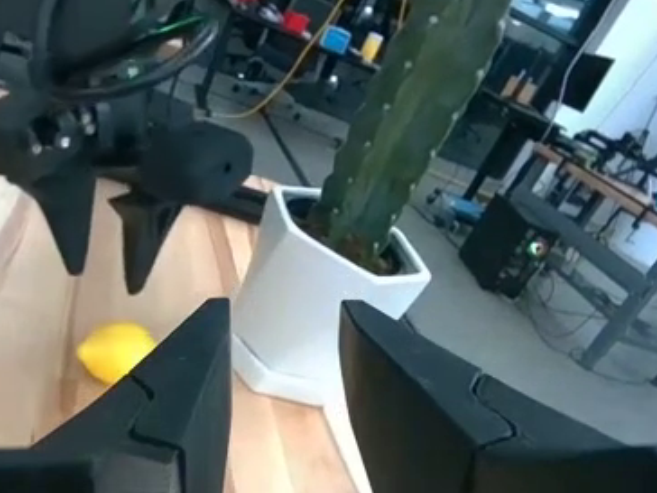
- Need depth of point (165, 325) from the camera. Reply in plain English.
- The camera is 19.5 in from point (165, 325).
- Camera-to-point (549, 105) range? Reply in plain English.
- It's roughly 174.7 in from the lens.
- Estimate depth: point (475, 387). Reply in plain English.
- About 3.0 in from the camera.
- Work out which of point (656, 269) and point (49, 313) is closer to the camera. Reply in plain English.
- Going with point (49, 313).
